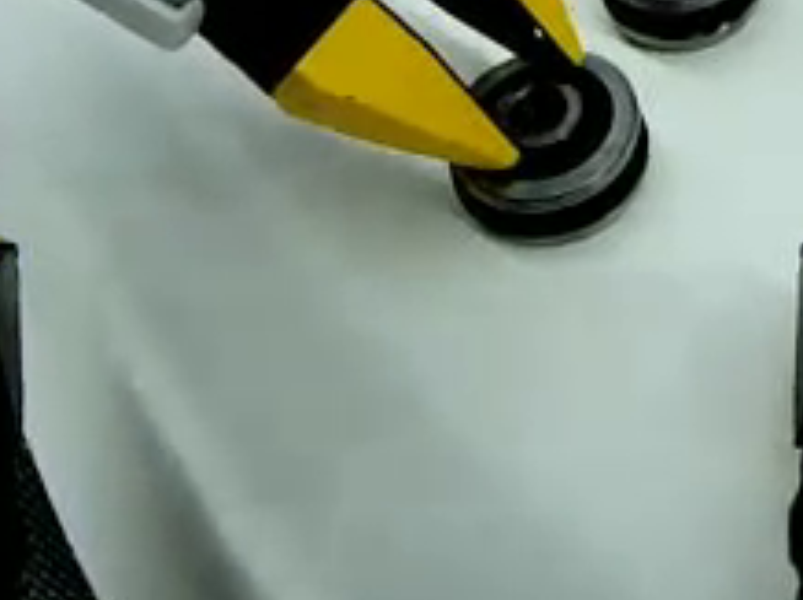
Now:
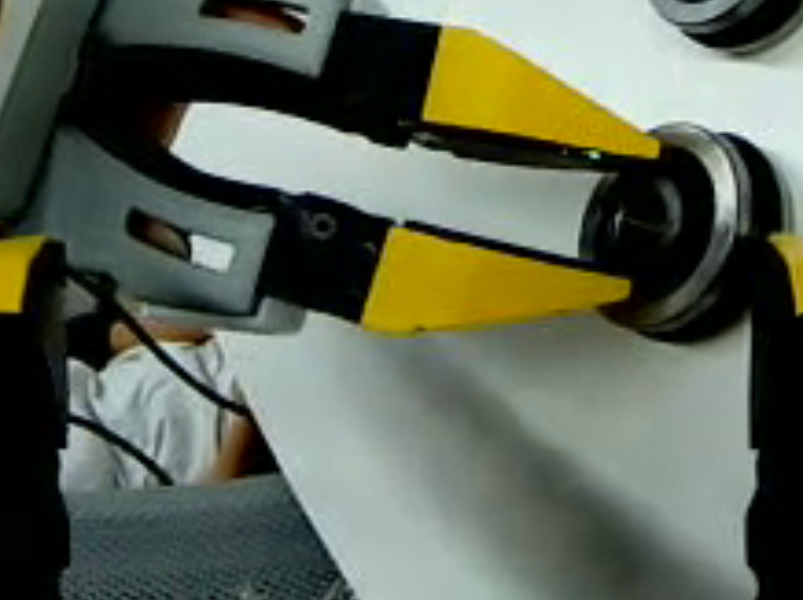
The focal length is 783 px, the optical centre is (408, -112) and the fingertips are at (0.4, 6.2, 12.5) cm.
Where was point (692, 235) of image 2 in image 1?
[577, 144]
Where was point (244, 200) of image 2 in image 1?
out of view
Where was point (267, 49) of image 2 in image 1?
out of view
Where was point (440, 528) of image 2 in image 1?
[124, 310]
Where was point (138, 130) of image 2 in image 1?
out of view
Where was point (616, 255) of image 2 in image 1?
[496, 126]
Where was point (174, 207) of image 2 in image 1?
out of view
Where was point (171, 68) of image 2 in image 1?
out of view
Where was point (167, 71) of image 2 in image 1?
out of view
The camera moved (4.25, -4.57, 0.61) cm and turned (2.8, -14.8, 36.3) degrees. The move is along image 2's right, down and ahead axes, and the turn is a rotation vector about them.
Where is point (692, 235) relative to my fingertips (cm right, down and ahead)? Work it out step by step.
In image 1: (577, 144)
Lens distortion: large, but it mostly cancels out here
Without the rotation = (577, 144) rotated by (-2.8, 14.8, -36.3) degrees = (952, -21)
Disparity in x = 952 - 692 = 260 px
Pixels from centre = 952 - 408 = 544 px
Depth = (focal length * move right - pixels from centre * move ahead) / disparity = (783 * 4.25 - 544 * 0.61) / 260 = (3327.75 - 331.84) / 260 = 2995.91 / 260 = 11.5 cm
Right of the camera ≈ 4.7 cm
Down from the camera ≈ 5.8 cm
From the fingertips = (right, down, depth) - fingertips = (4.7, 5.8, 11.5) - (0.4, 6.2, 12.5) = (4.3, -0.4, -1.0) cm
Would closing now pinch that exact spot? maybe
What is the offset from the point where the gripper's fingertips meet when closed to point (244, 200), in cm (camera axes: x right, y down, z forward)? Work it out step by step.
In image 1: out of view, so can't triangulate
Depth by eye ≈ 14.5 cm
Right of the camera ≈ -3.3 cm
Down from the camera ≈ 6.2 cm
From the fingertips = (right, down, depth) - fingertips = (-3.3, 6.2, 14.5) - (0.4, 6.2, 12.5) = (-3.7, 0.0, 2.0) cm
Would closing now pinch that exact spot? no
